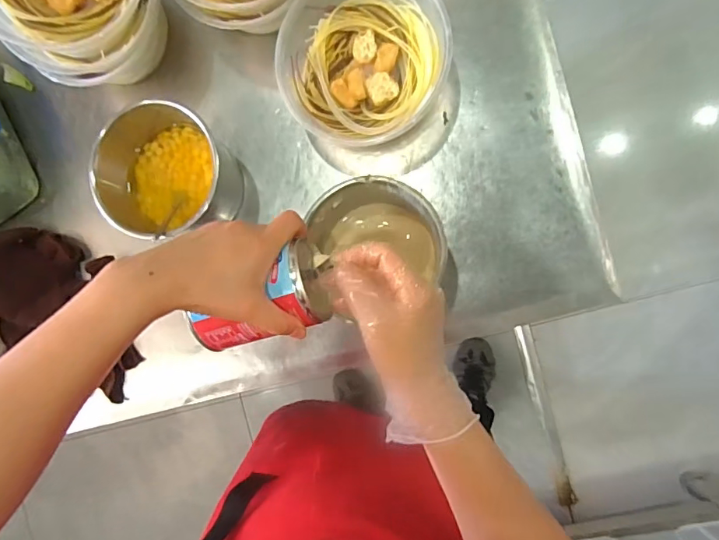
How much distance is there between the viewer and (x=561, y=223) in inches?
19.96

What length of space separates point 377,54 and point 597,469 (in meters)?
1.222

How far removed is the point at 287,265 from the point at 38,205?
0.438 m

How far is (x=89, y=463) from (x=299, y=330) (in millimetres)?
1484

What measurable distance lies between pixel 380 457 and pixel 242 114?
420 millimetres

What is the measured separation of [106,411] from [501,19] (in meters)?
0.626

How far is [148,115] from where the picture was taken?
529 mm

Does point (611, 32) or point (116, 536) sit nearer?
point (611, 32)

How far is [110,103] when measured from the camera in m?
0.593

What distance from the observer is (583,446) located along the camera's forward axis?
1.261 meters

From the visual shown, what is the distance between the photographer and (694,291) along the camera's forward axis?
127.2 centimetres

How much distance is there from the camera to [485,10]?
0.557 metres

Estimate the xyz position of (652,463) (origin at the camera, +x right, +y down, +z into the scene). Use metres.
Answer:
(0.774, 0.514, 1.249)

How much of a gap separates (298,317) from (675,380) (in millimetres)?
1289

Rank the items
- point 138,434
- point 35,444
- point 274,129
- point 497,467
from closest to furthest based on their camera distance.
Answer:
point 35,444
point 497,467
point 274,129
point 138,434

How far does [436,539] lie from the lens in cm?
38.0

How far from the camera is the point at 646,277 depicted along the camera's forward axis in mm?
1263

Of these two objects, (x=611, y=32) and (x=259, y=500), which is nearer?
(x=259, y=500)

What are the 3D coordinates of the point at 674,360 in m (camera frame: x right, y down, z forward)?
(0.833, 0.244, 1.275)

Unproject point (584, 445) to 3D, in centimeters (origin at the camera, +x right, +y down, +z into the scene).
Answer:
(60.1, 47.2, 126.2)

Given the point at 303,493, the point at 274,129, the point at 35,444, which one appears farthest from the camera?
the point at 274,129

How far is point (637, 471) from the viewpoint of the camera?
125.0cm

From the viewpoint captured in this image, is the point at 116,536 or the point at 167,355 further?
the point at 116,536
